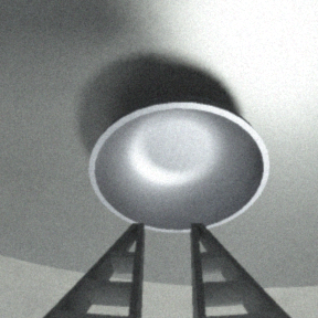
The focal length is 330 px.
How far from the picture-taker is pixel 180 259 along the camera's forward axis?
0.286 metres

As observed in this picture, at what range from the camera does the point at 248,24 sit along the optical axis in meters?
0.146

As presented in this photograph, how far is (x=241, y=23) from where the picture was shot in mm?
146

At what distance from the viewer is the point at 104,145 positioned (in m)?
0.170

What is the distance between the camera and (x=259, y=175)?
0.176m

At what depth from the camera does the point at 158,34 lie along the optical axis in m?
0.151

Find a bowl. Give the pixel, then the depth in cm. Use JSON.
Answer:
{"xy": [179, 164], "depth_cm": 20.3}

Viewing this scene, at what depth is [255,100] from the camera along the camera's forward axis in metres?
0.175

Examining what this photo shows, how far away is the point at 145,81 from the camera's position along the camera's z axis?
16.9 centimetres

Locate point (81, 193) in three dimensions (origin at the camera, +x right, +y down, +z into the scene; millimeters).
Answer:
(-56, 26, 231)
